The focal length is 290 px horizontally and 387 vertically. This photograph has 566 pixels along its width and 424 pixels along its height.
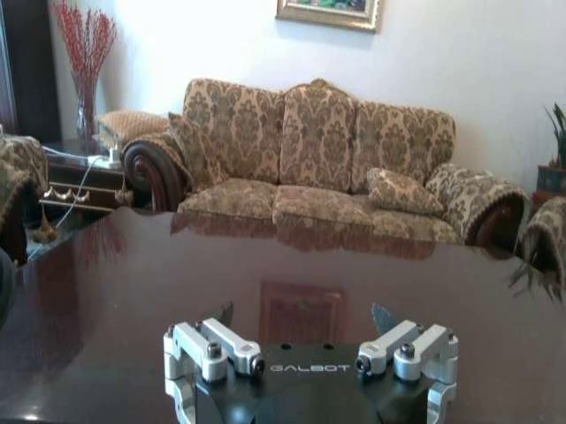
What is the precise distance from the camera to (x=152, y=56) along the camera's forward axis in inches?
92.39

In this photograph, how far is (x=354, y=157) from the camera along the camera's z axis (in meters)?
2.150

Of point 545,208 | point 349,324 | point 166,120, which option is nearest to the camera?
point 349,324

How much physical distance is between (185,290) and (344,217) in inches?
42.04

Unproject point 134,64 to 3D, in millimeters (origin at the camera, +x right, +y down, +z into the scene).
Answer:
(-1243, -951, 2359)

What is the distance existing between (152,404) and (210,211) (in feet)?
3.894

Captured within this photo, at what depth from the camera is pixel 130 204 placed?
5.553 feet

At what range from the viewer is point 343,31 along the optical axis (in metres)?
2.309

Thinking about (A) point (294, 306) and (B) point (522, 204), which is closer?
(A) point (294, 306)

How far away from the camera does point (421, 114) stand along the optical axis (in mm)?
2139

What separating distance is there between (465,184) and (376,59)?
106.0cm

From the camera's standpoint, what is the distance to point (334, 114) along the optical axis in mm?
2135

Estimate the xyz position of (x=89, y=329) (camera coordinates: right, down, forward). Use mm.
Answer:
(-383, 162, 559)

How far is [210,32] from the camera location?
231.3cm

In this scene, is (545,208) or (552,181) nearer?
(545,208)

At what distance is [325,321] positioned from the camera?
0.670m

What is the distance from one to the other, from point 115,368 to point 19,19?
258.7 centimetres

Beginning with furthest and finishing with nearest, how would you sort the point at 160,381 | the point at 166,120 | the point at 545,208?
the point at 166,120, the point at 545,208, the point at 160,381

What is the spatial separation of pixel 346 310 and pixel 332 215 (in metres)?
0.921

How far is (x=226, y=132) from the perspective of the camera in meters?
2.125

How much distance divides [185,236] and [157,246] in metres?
0.114

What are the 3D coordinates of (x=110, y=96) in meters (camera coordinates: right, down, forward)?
(-1.468, -0.769, 2.404)

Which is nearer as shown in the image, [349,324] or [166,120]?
[349,324]
